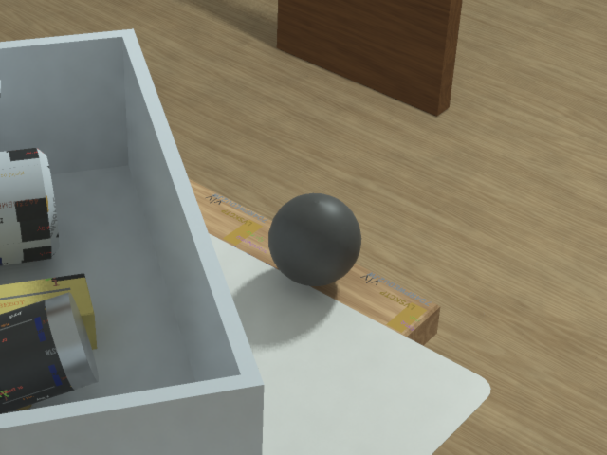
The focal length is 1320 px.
Along the viewing direction, how far away is the ball seen at (314, 239)? Give it in cm.
91.4
Find the distance between the spot at pixel (67, 227) and the spot at pixel (269, 438). Give it in cm.
26.2
Can you estimate how far the spot at pixel (11, 267) is from the ball seen at (314, 239)? Give it in cm.
22.3
Give me the depth of the spot at pixel (246, 385). Give it in cm.
70.0
If you measured straight from the spot at pixel (109, 172) to the spot at pixel (259, 13) with a ruler, what would you get? Give it in cm.
185.7
Taking 190cm as the threshold, is the spot at pixel (259, 13) beyond it from the camera? (yes/no)
yes
